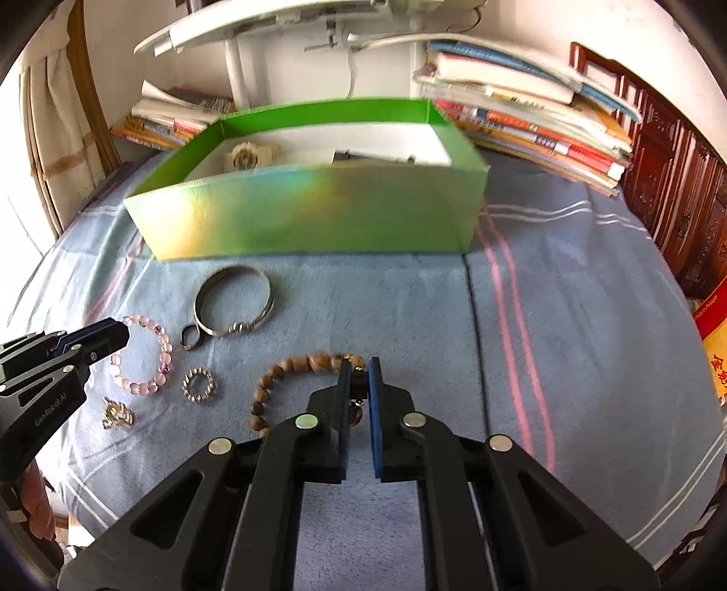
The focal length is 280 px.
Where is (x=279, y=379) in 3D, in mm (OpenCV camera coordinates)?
(-46, 48, 149)

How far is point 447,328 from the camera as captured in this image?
164 millimetres

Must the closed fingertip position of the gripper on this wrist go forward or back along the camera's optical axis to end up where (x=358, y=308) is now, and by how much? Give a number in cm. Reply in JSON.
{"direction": "forward", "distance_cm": 4.9}

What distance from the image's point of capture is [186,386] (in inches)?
5.53

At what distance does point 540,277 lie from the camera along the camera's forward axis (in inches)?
7.20

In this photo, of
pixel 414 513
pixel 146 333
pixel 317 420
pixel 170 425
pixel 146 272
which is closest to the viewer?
pixel 317 420

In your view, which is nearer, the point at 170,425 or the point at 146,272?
the point at 170,425

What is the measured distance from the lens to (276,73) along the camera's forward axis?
435mm

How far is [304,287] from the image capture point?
19.0 cm

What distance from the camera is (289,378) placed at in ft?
0.49

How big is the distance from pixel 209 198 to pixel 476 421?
21.5 cm

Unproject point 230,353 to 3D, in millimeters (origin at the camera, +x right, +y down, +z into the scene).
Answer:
(-81, 36, 160)

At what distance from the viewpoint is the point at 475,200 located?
0.536 ft

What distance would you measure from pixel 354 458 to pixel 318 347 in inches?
2.65

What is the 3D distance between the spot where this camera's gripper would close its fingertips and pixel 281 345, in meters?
0.06

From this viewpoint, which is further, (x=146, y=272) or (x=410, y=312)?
(x=146, y=272)

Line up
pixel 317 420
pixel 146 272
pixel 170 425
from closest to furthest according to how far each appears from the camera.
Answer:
pixel 317 420 < pixel 170 425 < pixel 146 272

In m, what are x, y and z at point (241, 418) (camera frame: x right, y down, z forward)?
(-0.065, 0.068, 0.134)

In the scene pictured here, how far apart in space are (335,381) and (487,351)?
9.1 centimetres

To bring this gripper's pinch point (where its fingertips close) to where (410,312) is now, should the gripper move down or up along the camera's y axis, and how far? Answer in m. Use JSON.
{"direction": "up", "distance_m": 0.026}

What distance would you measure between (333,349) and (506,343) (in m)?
0.11

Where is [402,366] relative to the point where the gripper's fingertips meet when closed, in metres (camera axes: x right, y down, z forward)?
(0.023, 0.003, 0.022)

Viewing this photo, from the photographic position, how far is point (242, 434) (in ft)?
0.42

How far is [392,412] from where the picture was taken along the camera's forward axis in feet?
0.28

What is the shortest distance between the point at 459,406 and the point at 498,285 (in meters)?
0.09

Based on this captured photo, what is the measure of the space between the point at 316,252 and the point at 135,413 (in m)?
0.18

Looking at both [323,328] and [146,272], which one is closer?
[323,328]
